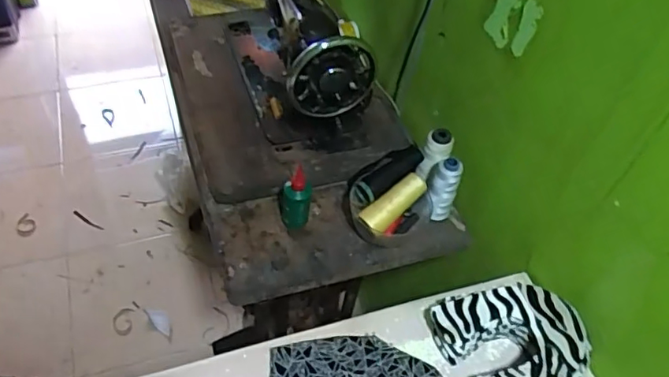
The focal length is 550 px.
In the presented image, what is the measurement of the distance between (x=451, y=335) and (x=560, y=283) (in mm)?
185

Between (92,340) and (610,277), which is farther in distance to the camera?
(92,340)

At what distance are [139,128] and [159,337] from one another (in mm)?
920

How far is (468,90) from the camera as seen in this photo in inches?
36.05

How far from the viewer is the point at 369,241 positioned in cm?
83.6

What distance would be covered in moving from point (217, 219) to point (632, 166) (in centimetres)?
56.1

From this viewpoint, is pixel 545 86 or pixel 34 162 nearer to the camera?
pixel 545 86

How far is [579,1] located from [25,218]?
1.594 metres

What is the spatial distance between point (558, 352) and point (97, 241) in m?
1.375

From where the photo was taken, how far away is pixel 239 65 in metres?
1.054

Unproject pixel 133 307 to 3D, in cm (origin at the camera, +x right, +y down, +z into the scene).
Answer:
(-56.4, 33.3, 149.3)

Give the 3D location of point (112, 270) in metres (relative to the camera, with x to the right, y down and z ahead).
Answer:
(-0.656, 0.243, 1.566)

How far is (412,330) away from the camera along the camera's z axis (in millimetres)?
741

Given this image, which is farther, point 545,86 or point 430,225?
point 430,225

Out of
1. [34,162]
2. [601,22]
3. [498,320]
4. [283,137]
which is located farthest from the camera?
[34,162]

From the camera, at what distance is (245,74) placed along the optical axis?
105.4 centimetres

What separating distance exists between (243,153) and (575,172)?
1.615 ft

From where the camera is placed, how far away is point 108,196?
5.763 feet

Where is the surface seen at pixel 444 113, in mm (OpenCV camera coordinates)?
(192, -131, 984)

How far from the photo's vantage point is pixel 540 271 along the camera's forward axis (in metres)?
0.802

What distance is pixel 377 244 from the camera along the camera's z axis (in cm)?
83.5

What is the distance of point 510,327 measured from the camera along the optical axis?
2.317 feet

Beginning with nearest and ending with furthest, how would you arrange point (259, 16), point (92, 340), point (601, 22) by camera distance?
1. point (601, 22)
2. point (259, 16)
3. point (92, 340)
